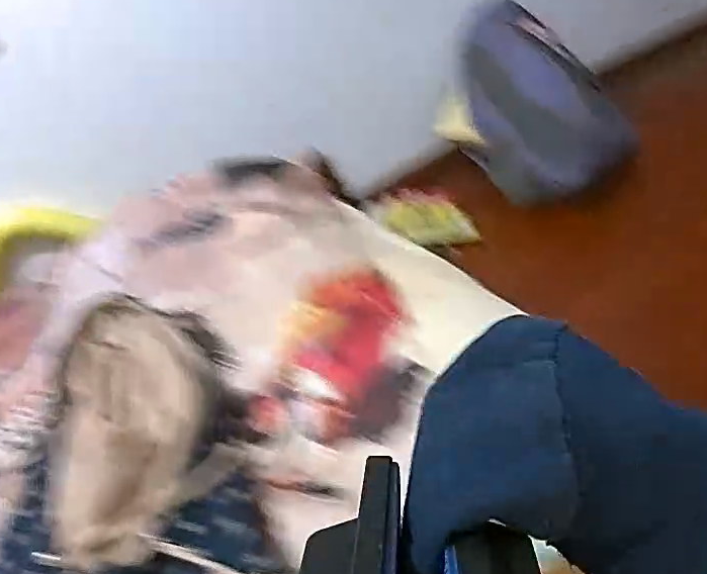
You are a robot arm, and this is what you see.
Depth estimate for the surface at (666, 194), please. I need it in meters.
1.171

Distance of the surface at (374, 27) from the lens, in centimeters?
136.1

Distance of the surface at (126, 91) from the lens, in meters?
1.260

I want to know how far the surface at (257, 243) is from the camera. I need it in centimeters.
61.7

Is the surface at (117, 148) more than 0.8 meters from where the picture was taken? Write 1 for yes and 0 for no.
1

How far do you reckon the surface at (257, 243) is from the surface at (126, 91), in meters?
0.851

